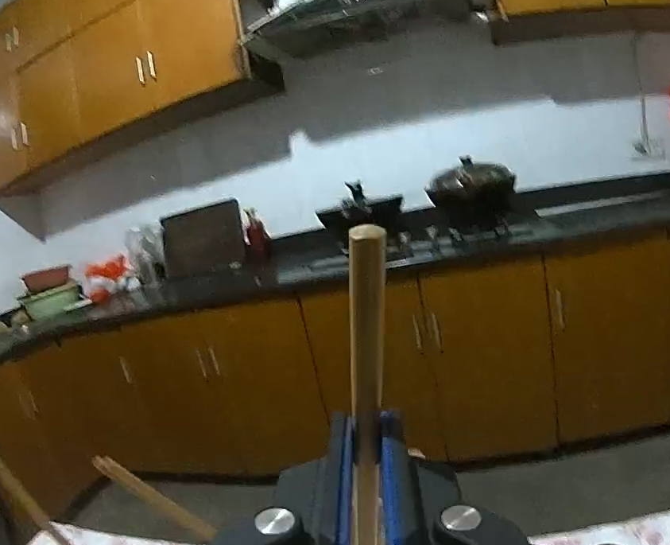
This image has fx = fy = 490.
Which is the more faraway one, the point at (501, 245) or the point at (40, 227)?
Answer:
the point at (40, 227)
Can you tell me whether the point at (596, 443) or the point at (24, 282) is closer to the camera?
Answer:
the point at (596, 443)
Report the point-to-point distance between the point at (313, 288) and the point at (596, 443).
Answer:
roughly 3.7 feet
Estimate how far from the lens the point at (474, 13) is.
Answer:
roughly 5.6 feet
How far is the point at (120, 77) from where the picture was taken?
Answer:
roughly 5.8 feet
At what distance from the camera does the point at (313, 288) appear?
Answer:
roughly 5.0 feet
